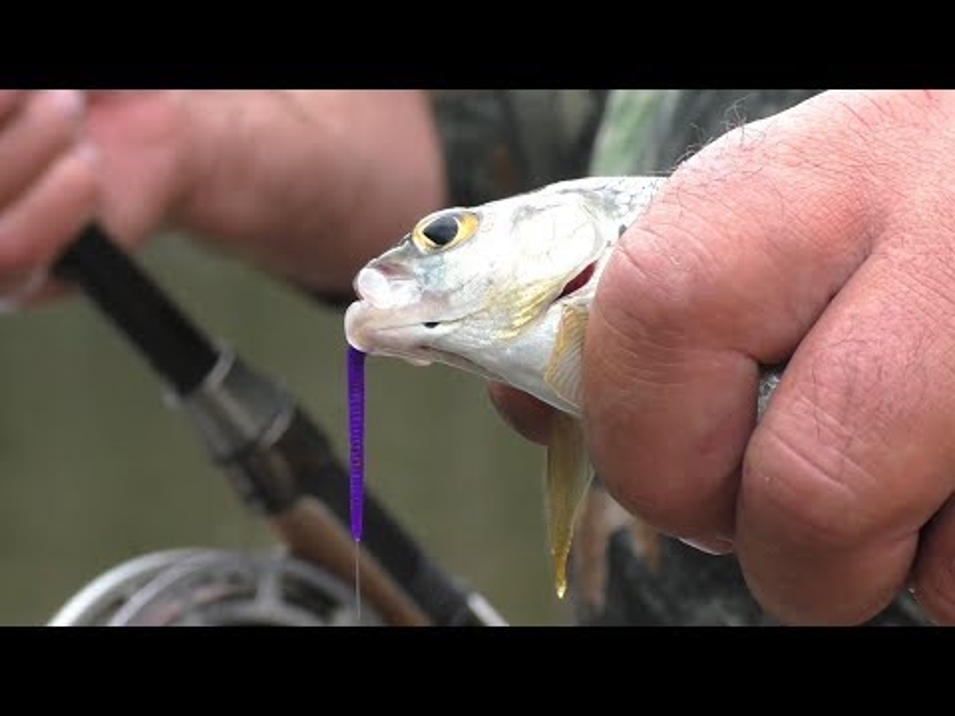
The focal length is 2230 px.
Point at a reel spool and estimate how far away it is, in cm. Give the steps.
Pixel: (213, 593)
Edge pixels: (74, 597), (373, 609)
Size in pixels = √((373 - 74)² + (609 - 597)²) = 299 px
True size ≈ 5.9 cm
Distance = focal length × true size / size in pixels = 2230 × 5.9 / 299 = 44.0 cm
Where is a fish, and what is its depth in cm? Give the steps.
Pixel: (508, 309)
Edge pixels: (492, 201), (560, 595)
Size in pixels = √((560 - 492)² + (595 - 201)²) = 400 px
True size ≈ 6.0 cm
Distance = focal length × true size / size in pixels = 2230 × 6.0 / 400 = 33.5 cm
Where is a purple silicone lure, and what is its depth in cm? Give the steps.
Pixel: (357, 436)
Edge pixels: (355, 349), (359, 539)
Size in pixels = √((359 - 355)² + (539 - 349)²) = 190 px
True size ≈ 2.9 cm
Distance = focal length × true size / size in pixels = 2230 × 2.9 / 190 = 34.0 cm
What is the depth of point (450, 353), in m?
0.335
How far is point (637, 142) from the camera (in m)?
0.452
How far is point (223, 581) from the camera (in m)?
0.443
